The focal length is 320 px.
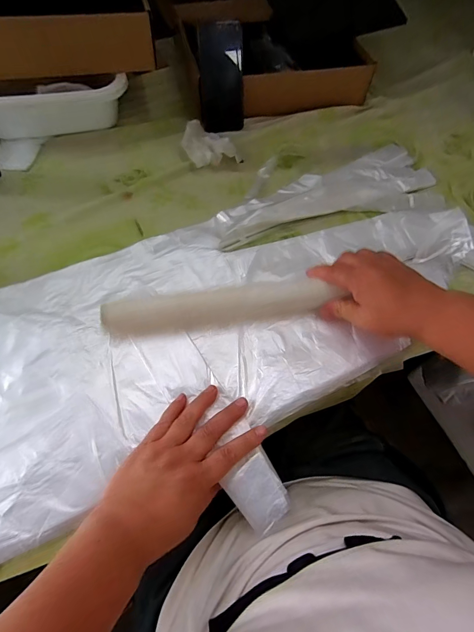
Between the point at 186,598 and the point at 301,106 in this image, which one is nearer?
the point at 186,598

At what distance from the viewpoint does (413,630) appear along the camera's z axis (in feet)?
0.599

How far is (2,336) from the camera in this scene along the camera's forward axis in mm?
401

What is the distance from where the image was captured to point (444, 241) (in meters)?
0.485

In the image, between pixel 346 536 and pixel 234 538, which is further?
pixel 234 538

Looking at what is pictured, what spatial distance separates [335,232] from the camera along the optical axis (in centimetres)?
49.7

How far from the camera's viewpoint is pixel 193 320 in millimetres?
422

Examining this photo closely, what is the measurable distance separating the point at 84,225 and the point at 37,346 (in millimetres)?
212

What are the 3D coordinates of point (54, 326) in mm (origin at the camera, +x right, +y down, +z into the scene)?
(-230, 13, 407)

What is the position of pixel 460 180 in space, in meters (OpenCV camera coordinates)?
(0.404, -0.245, 0.584)

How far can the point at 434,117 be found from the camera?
0.661m

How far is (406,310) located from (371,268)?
6.4 centimetres

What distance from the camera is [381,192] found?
558 millimetres

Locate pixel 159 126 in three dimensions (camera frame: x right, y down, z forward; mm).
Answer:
(-152, -373, 637)

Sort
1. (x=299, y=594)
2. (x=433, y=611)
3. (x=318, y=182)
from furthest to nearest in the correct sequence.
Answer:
(x=318, y=182) → (x=299, y=594) → (x=433, y=611)

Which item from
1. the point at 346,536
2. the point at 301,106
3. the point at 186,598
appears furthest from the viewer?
the point at 301,106

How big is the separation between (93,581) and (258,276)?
358mm

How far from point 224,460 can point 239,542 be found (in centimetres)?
9.7

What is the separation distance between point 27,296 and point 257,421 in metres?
0.340

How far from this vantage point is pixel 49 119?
1.924 feet

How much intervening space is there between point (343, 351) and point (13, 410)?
391 mm

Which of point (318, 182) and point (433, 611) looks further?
point (318, 182)

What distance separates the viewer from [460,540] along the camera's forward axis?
34.2 centimetres
